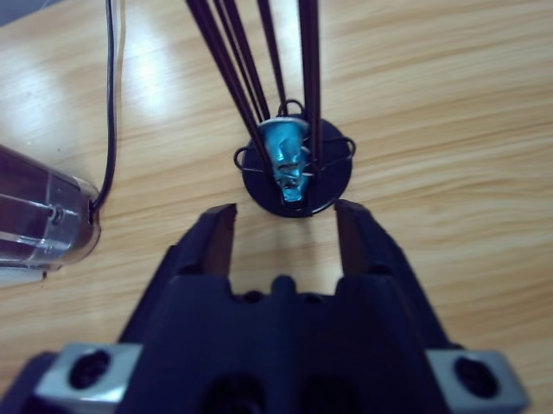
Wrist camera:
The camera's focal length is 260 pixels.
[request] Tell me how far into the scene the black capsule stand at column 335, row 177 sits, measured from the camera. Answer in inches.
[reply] 9.8 inches
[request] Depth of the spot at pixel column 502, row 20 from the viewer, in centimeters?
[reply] 27.2 centimeters
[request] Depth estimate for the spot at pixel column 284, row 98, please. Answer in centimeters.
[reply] 26.1 centimeters
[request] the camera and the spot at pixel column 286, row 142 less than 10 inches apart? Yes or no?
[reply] yes
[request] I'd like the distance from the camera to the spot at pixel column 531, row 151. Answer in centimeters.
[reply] 23.7 centimeters
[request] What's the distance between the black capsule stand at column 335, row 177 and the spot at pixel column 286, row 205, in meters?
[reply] 0.055 meters
